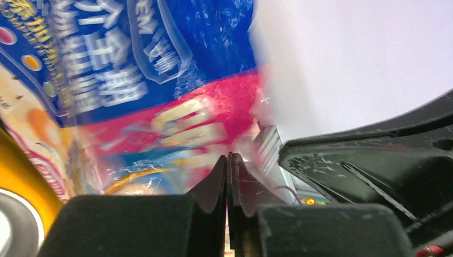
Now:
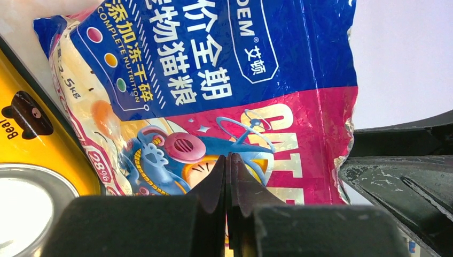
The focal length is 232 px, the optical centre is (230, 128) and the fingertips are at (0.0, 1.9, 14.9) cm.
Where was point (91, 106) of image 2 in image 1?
[25, 115]
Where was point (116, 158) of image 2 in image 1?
[64, 168]
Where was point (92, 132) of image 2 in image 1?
[33, 143]
